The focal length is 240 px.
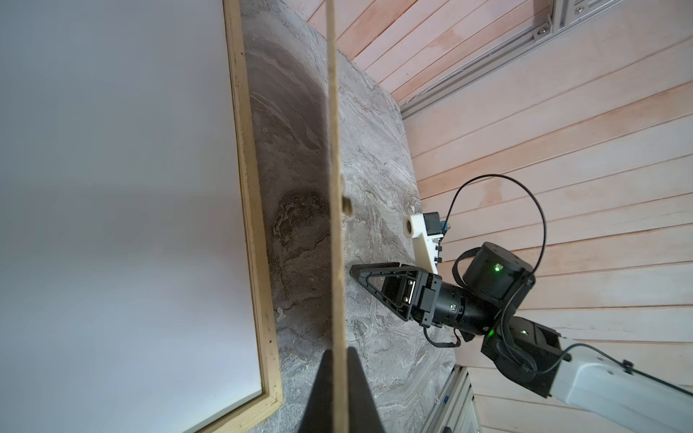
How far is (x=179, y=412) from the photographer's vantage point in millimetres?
182

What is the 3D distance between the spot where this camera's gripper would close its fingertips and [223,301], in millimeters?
168

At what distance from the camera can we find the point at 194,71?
24.9 cm

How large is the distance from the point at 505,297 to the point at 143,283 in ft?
1.255

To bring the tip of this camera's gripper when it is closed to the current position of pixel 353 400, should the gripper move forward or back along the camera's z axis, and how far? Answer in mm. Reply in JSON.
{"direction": "back", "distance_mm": 26}

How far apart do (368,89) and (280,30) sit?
0.869 ft

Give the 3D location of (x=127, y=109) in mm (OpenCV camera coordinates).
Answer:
(-172, -87, 197)

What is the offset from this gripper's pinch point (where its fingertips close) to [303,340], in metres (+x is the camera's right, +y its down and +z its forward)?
(-0.040, 0.075, 0.188)

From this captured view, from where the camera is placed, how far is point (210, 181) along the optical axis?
0.779 ft

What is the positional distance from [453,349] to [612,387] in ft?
1.298

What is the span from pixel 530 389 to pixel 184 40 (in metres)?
0.540

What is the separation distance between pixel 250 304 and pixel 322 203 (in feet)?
0.542

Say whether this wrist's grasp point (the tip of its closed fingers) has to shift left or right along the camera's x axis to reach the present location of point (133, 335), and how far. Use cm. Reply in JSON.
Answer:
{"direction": "left", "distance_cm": 14.5}

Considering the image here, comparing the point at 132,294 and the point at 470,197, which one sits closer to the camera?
the point at 132,294

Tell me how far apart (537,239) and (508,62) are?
42.0 centimetres

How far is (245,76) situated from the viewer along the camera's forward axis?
0.291 meters

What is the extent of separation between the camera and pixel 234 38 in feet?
0.950

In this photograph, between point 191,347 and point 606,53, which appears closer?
point 191,347

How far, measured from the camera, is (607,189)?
1.703ft

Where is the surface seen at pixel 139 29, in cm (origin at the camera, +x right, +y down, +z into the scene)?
(-17.9, -16.3, 21.7)

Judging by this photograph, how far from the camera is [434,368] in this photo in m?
0.523

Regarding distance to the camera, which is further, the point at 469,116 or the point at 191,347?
the point at 469,116

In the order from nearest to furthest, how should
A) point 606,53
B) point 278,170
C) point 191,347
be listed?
point 191,347, point 278,170, point 606,53

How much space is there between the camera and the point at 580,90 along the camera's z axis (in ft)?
1.761

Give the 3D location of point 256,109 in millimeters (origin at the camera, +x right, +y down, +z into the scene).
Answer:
(-103, -132, 301)

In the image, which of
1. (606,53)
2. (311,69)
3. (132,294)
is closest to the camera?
(132,294)

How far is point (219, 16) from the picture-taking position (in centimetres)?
28.8
